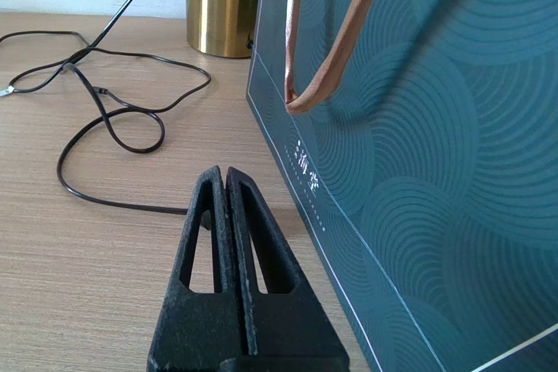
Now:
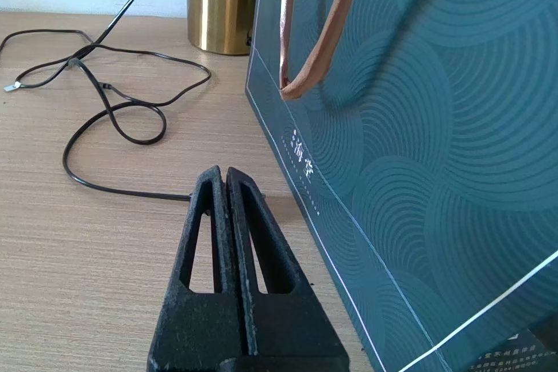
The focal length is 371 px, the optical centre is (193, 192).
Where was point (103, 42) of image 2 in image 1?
[99, 45]
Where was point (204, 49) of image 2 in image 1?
[203, 52]
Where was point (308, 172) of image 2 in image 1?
[313, 186]
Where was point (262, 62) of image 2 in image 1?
[265, 67]
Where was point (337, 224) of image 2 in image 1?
[343, 242]
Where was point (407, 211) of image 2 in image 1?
[423, 237]
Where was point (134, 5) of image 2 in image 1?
[131, 6]
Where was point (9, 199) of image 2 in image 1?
[1, 211]
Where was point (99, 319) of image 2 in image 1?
[94, 342]
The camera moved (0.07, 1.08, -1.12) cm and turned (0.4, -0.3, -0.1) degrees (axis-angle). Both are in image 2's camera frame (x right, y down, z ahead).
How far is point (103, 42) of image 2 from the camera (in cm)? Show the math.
In image 1: (99, 45)
Lens distortion: small
Without the rotation = (99, 45) rotated by (-0.4, 0.3, 0.1) degrees = (102, 48)
Parallax in y = 48 − 42 = 6 px, too small to triangulate
Depth ≈ 47.9 cm
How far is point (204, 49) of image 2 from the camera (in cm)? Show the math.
In image 1: (203, 52)
Lens distortion: small
Without the rotation = (203, 52) rotated by (-0.4, 0.3, 0.1) degrees = (205, 55)
Parallax in y = 55 − 49 = 6 px, too small to triangulate
Depth ≈ 46.0 cm
